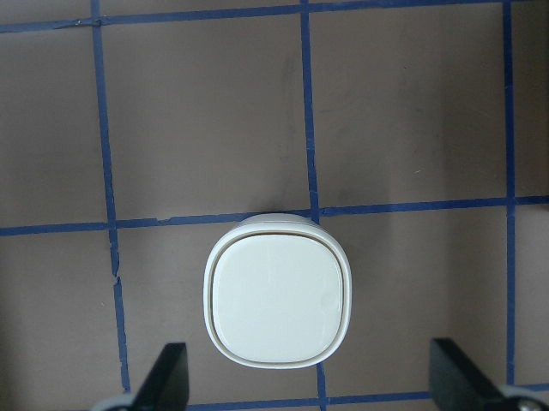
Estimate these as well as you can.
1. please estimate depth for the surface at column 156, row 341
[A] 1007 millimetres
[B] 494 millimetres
B
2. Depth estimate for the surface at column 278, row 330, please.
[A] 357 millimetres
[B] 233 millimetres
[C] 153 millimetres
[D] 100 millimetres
A
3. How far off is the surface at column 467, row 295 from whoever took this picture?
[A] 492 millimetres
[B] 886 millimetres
A
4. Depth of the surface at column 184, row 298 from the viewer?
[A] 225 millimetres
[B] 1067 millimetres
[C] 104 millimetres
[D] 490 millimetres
D
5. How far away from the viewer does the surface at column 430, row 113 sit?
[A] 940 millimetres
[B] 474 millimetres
B
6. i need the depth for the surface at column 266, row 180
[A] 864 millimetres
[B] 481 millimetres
B
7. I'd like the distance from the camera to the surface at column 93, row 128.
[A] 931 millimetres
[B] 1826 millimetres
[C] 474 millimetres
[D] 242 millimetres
C
